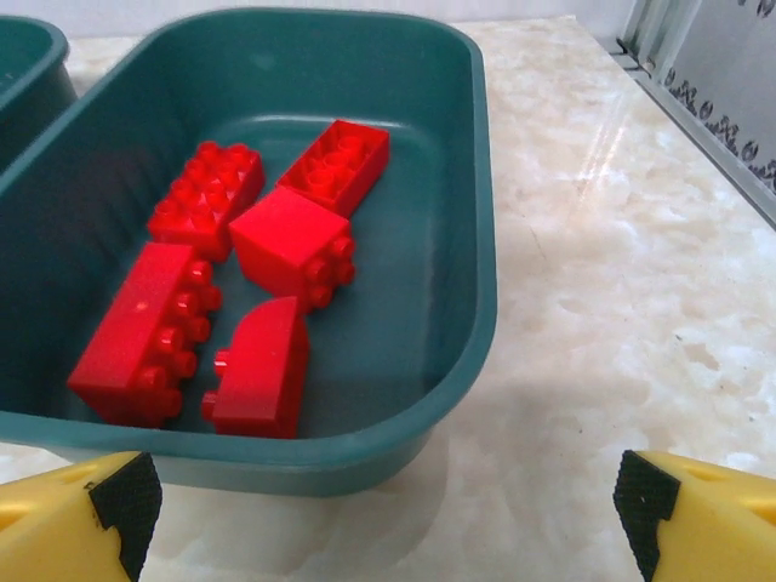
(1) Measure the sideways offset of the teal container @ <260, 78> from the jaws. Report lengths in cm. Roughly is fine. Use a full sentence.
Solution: The lateral offset of the teal container @ <260, 78> from the gripper fingertips is 7 cm to the left.
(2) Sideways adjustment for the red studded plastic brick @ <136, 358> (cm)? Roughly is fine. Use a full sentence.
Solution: The TCP must translate sideways to align with the red studded plastic brick @ <136, 358>, by 8 cm to the left.
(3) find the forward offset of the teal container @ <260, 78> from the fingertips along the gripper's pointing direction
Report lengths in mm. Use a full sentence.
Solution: Measured along the approach axis, the fingertips are short of the teal container @ <260, 78> by 233 mm.
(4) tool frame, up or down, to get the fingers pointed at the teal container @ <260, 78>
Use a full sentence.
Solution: In the gripper's frame, the vertical direction toward the teal container @ <260, 78> is up.
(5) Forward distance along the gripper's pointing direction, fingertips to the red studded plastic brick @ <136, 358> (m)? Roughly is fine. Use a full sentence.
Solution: To be level with the red studded plastic brick @ <136, 358>, the gripper must still advance 0.06 m.
